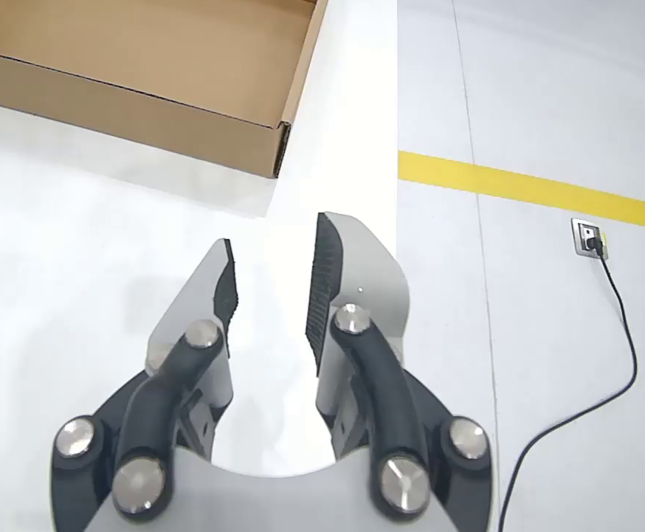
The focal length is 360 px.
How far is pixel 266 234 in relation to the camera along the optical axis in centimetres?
25.4

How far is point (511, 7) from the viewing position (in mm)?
1348

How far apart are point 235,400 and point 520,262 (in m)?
1.030

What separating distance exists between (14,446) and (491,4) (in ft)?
5.982

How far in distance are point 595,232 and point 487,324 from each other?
19.95 inches

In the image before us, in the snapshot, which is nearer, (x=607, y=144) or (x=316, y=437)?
(x=316, y=437)

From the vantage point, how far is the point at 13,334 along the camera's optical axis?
0.202 metres

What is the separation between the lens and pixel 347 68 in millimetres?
310

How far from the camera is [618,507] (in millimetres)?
940

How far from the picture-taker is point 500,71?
122.8 centimetres

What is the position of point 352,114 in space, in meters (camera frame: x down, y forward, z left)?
(-0.128, 0.298, -0.025)

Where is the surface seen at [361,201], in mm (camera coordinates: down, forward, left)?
(-46, 276, -28)

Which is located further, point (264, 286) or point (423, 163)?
point (423, 163)

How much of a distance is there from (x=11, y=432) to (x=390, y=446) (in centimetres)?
23.7

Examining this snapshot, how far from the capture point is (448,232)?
102.5cm

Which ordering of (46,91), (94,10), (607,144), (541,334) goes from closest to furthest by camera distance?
(46,91) < (94,10) < (541,334) < (607,144)

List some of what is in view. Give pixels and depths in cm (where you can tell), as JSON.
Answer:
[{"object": "black cable", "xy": [635, 369]}, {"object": "socket", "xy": [584, 232], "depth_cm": 111.8}]

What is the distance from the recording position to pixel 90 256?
223 millimetres
